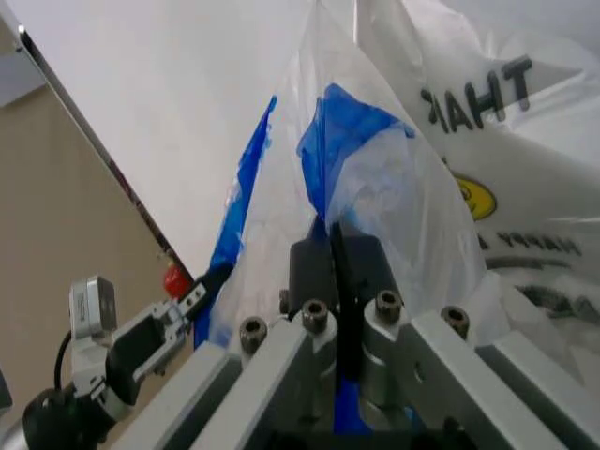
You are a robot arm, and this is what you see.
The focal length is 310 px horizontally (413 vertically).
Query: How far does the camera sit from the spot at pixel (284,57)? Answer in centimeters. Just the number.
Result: 41.2
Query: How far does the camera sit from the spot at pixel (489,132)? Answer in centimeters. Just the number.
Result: 28.0
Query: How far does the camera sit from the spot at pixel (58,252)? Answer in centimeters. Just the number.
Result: 176.3
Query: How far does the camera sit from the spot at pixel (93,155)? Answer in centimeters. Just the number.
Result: 198.5
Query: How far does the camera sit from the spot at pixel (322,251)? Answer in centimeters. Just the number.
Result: 11.7
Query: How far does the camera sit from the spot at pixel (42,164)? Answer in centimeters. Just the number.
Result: 179.3
